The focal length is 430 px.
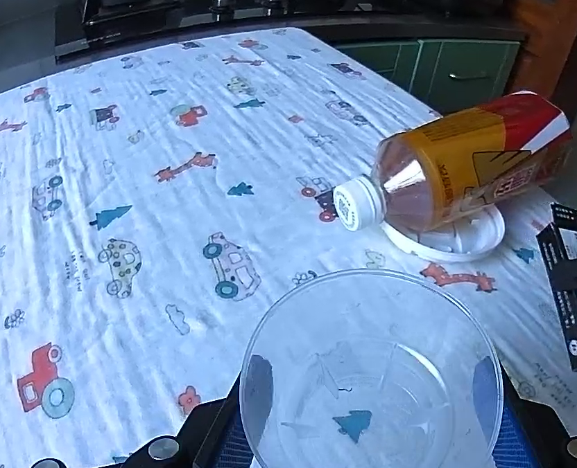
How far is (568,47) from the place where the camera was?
887mm

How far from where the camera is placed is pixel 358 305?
0.114 m

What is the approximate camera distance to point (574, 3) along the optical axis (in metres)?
0.817

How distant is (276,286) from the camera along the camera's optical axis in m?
0.249

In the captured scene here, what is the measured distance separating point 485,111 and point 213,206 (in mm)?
199

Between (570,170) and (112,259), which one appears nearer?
(112,259)

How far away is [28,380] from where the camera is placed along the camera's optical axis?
0.194 metres

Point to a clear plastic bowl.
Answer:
(371, 398)

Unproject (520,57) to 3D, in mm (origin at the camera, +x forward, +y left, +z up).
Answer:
(1027, -641, 527)

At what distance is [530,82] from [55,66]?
3.801 feet

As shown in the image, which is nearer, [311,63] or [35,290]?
[35,290]

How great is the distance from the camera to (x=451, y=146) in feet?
0.784

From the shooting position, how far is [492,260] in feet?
0.894

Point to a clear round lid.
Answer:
(447, 239)

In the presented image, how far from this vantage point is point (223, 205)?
300 millimetres

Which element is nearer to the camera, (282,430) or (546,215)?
(282,430)

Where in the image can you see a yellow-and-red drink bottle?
(468, 169)

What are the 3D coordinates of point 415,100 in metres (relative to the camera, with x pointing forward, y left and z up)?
(0.450, -0.137, 0.153)

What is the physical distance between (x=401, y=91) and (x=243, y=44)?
0.759 feet

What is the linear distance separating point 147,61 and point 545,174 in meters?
0.465
